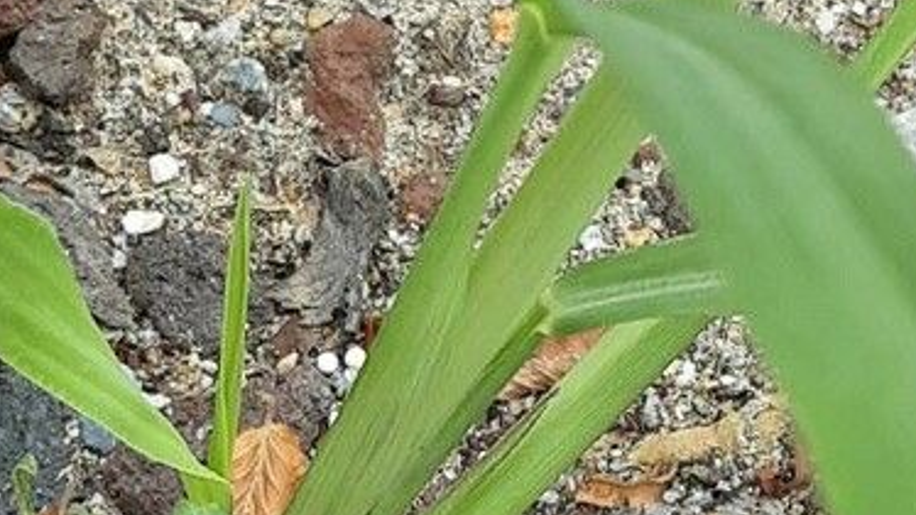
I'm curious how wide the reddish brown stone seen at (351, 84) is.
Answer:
About 0.8 cm
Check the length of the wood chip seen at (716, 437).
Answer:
About 1.7 cm
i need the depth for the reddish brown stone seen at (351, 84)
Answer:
About 30.4 cm
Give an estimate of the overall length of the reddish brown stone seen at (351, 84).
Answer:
About 1.5 cm
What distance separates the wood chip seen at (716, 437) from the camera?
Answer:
About 29.1 cm
